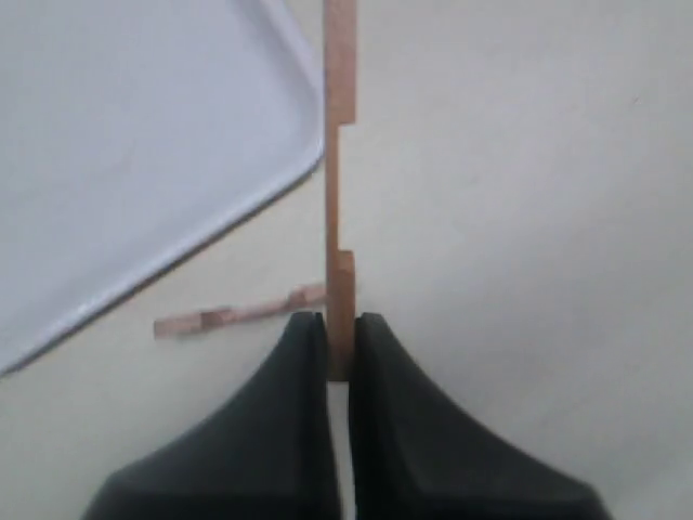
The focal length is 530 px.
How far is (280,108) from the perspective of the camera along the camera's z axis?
0.230 meters

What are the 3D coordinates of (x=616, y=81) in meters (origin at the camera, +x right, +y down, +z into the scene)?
(0.116, -0.066, 0.230)

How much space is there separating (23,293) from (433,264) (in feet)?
0.562

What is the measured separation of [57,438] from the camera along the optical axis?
0.217 meters

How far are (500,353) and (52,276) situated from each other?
18.8 centimetres

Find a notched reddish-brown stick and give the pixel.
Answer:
(331,165)

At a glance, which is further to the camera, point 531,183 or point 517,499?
point 531,183

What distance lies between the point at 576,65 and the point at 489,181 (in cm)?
6.3

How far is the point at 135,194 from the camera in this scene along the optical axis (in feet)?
0.748

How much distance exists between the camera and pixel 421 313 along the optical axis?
0.722ft

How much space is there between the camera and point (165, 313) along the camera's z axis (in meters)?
0.223

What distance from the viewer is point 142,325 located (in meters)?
0.222

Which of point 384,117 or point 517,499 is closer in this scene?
point 517,499

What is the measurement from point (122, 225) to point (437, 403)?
0.184 meters

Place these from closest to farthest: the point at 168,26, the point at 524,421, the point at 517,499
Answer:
the point at 517,499
the point at 524,421
the point at 168,26

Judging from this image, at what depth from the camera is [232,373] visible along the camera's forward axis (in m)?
0.219

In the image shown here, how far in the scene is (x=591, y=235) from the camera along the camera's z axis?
0.729 ft

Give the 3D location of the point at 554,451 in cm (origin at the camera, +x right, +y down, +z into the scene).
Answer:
(8.3, 8.5, 21.2)
